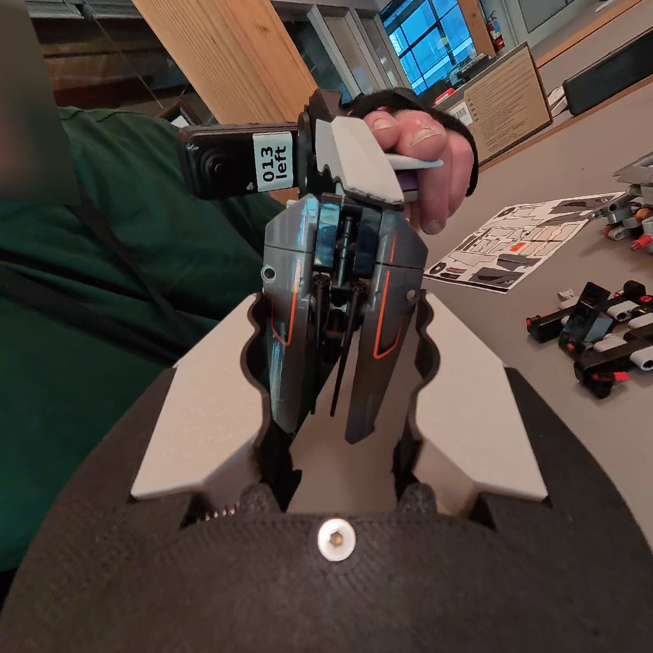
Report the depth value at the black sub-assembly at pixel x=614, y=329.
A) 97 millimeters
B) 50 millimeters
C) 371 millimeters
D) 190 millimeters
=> D)
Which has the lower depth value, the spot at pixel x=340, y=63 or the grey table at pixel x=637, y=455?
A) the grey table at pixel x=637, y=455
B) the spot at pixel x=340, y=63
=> A)
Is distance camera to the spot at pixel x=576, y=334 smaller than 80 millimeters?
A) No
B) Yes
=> A)
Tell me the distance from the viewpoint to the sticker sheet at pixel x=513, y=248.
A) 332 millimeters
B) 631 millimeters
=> A)
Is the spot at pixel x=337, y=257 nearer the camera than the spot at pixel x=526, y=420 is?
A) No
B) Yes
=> A)
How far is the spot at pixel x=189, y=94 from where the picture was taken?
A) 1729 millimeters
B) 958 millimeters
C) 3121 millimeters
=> C)
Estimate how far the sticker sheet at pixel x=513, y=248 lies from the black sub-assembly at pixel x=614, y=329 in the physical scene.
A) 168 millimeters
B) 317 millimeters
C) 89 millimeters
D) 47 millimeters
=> A)
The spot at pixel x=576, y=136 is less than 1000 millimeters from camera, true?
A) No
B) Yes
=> B)
